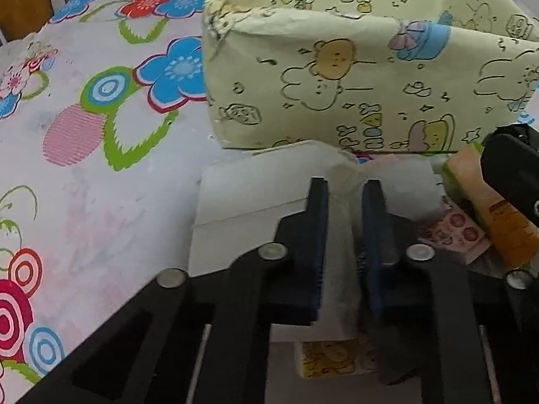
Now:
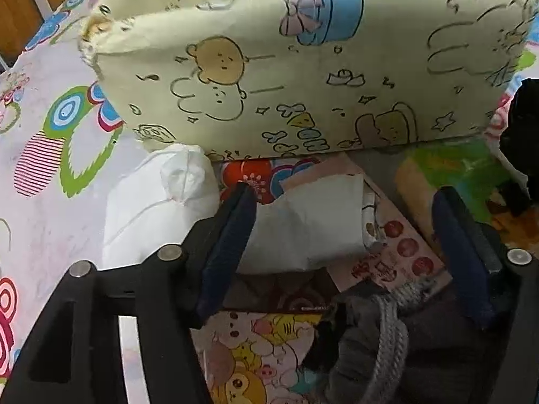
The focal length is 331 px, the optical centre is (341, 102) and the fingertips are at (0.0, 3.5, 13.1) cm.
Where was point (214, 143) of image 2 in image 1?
[293, 130]
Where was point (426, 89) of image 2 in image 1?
[468, 106]
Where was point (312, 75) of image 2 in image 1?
[395, 83]
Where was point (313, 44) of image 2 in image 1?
[406, 59]
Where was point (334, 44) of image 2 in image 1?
[420, 62]
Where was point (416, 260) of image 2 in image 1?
[465, 229]
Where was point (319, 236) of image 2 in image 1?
[405, 205]
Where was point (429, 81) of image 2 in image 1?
[472, 100]
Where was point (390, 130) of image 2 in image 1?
[433, 137]
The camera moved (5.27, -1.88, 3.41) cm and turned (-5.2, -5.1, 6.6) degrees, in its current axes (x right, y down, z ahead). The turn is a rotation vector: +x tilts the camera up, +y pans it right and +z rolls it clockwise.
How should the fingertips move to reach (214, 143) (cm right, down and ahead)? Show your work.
In image 1: (293, 130)
Lens distortion: small
Corrected for the turn = (293, 130) rotated by (5.2, 5.1, -6.6) degrees = (325, 103)
Disparity in x = 325 - 214 = 111 px
Pixels from centre = 325 - 341 = -16 px
Depth = (focal length * move right - pixels from centre * move ahead) / disparity = (331 * 5.27 - (-16) * 3.41) / 111 = (1744.37 - (-54.56)) / 111 = 1798.93 / 111 = 16.2 cm
Right of the camera ≈ -6.6 cm
Down from the camera ≈ 2.1 cm
From the fingertips = (right, down, depth) - fingertips = (-6.6, 2.1, 16.2) - (0.0, 3.5, 13.1) = (-6.6, -1.4, 3.1) cm
Would closing now pinch that exact spot? no
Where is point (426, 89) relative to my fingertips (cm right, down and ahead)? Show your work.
In image 1: (468, 106)
Lens distortion: too large to triangulate
Depth ≈ 14.5 cm
Right of the camera = (x - centre x) * depth / focal length = (426 - 341) * 14.5 / 331 = 3.7 cm
Down from the camera = (y - centre y) * depth / focal length = (89 - 102) * 14.5 / 331 = -0.6 cm
From the fingertips = (right, down, depth) - fingertips = (3.7, -0.6, 14.5) - (0.0, 3.5, 13.1) = (3.7, -4.1, 1.4) cm
Would closing now pinch that exact spot? no
